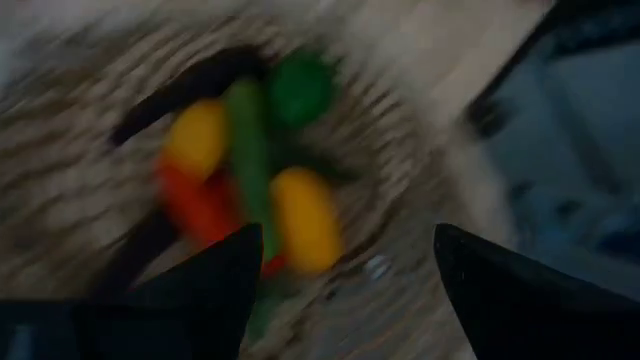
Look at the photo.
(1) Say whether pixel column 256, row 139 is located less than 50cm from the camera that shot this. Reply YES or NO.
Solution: YES
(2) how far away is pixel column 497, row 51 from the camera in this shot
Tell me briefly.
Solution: 46.2cm.
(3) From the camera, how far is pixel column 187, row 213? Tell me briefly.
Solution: Somewhere near 28.9cm.
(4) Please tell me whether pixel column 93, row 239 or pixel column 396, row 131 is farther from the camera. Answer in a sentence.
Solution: It's pixel column 396, row 131.
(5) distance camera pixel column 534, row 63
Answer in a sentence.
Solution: I'd say 49.1cm.
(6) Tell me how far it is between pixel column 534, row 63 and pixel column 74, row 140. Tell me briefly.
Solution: ~60.5cm
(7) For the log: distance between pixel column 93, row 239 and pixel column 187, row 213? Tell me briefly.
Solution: About 10.5cm apart.
